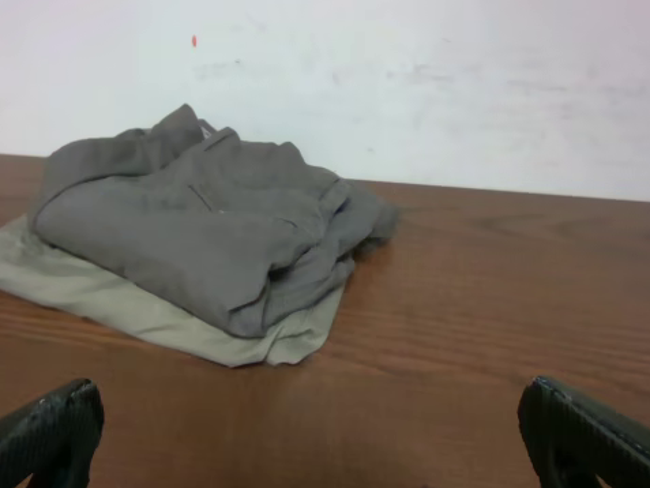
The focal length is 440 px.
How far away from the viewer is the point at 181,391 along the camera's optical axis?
292 millimetres

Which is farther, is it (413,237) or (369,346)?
(413,237)

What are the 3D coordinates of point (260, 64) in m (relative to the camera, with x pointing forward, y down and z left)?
(0.549, -0.223, 0.080)

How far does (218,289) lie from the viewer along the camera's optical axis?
30.5 cm

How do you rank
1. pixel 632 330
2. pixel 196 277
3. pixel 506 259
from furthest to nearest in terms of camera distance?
pixel 506 259 > pixel 632 330 > pixel 196 277

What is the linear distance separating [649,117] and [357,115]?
1.201ft

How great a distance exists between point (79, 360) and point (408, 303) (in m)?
0.263

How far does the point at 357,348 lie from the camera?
33.8 cm

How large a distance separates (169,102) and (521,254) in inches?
18.51

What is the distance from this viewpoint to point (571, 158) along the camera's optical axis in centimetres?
59.4

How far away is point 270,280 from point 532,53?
42.7 cm

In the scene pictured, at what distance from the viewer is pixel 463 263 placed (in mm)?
452

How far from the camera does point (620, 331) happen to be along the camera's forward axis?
37.6 cm

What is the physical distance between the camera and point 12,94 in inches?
22.84

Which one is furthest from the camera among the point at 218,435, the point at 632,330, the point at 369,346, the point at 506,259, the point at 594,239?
the point at 594,239

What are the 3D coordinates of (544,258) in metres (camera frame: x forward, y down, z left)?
(0.470, 0.015, -0.231)

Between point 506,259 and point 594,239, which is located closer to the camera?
point 506,259

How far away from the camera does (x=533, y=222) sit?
0.541 m

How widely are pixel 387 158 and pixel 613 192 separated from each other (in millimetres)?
317

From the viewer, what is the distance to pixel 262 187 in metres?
0.441

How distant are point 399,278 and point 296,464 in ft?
0.691

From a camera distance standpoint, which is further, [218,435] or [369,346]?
[369,346]

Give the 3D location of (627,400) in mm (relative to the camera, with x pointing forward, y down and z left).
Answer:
(313, 109, -212)
